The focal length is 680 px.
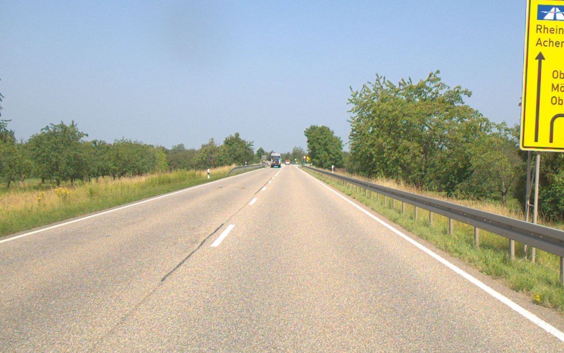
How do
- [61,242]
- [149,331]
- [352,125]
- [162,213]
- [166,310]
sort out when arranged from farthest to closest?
[352,125]
[162,213]
[61,242]
[166,310]
[149,331]

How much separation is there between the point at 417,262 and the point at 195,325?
519 centimetres

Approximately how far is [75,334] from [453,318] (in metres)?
3.64

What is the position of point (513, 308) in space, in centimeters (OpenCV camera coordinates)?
(251, 136, 734)

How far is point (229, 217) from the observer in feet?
61.0

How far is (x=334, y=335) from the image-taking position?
20.2 feet

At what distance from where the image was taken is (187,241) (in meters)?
13.3

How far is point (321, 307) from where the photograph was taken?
7.42 metres

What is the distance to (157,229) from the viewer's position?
50.7ft

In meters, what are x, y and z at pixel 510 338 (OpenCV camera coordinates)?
(2.04, 1.38, 6.08)

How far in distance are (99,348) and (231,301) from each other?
223 centimetres

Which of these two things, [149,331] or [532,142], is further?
[532,142]

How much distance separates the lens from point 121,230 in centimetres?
1517

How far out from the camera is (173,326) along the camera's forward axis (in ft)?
21.1

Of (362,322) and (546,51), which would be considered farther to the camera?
(546,51)

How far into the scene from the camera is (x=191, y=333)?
6.31 metres

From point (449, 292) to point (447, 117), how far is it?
3400 cm

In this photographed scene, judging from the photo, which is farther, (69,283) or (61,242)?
(61,242)

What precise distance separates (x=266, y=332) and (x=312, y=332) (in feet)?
1.45

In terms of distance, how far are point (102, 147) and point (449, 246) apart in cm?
7107

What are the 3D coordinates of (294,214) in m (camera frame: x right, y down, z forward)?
(0.37, 1.07, 19.99)

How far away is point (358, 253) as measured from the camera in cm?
1176

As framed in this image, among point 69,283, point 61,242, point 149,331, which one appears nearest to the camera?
point 149,331
